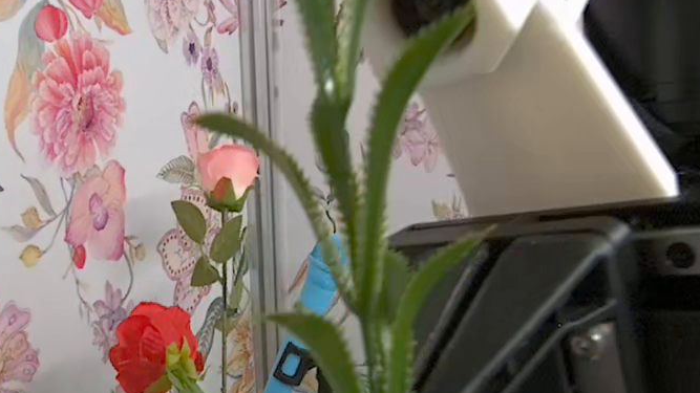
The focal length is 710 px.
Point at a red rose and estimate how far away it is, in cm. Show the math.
Pixel: (155, 331)
Opposite edges: (112, 365), (193, 331)
Size in the image = sqrt((193 - 112)^2 + (365 - 331)^2) = 88 px
Actual size ≈ 6.8 cm
Depth = focal length * actual size / size in the image = 710 * 6.8 / 88 = 54.9 cm
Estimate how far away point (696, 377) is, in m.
0.15
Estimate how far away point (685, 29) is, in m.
0.20
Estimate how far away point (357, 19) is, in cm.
13.3
